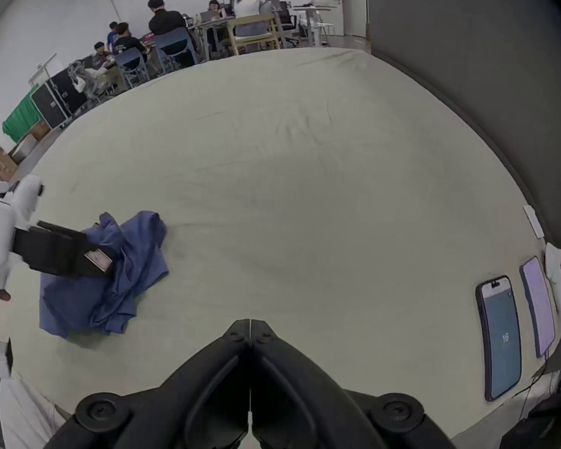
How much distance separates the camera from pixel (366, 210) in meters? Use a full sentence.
The estimated depth of pixel (366, 210) from the camera is 0.286 m.

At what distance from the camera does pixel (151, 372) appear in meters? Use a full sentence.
Pixel (151, 372) is at a depth of 0.173 m.

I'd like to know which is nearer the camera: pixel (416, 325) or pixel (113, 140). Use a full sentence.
Depth-wise, of pixel (416, 325) and pixel (113, 140), the nearer is pixel (416, 325).

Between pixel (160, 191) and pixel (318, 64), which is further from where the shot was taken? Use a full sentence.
Checking pixel (318, 64) against pixel (160, 191), the farther from the camera turns out to be pixel (318, 64).

